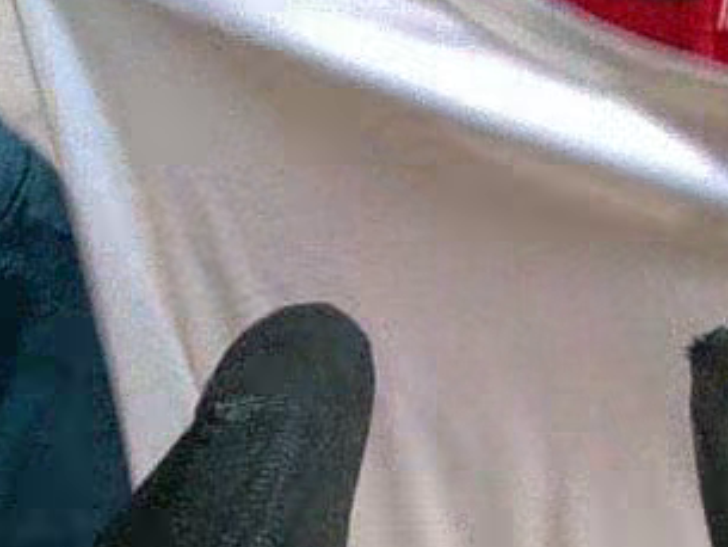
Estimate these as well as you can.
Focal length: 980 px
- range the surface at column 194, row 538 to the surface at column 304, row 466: 1.0 cm
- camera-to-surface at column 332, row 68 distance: 27.5 cm
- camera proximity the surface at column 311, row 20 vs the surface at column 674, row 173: the surface at column 674, row 173
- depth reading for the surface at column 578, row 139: 22.8 cm
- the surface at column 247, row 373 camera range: 8.4 cm
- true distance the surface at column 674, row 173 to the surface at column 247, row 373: 16.5 cm
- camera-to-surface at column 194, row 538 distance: 6.6 cm
